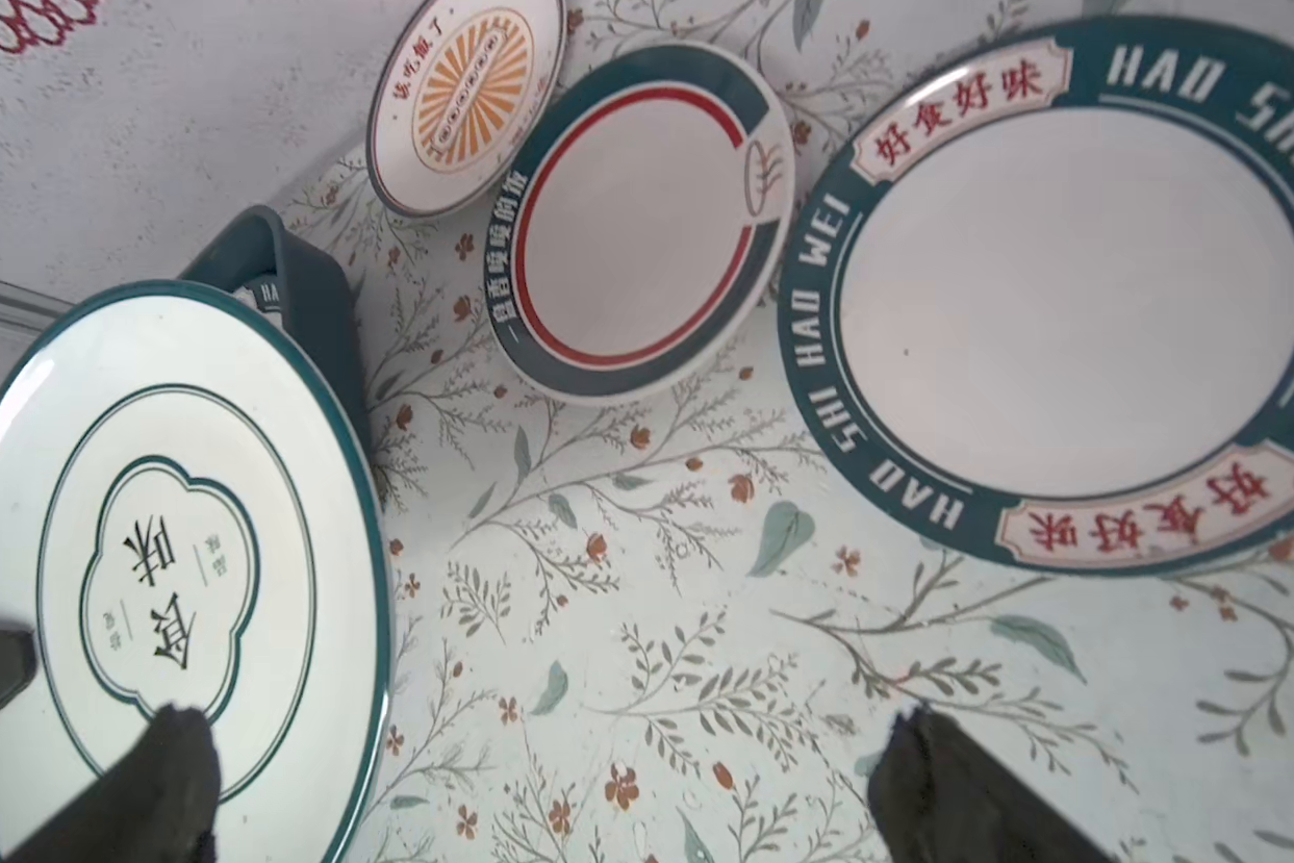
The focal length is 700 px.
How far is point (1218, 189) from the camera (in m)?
0.222
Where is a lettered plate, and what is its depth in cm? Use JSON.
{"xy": [1121, 287], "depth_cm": 23.4}
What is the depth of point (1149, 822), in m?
0.202
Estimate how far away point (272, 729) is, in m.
0.188
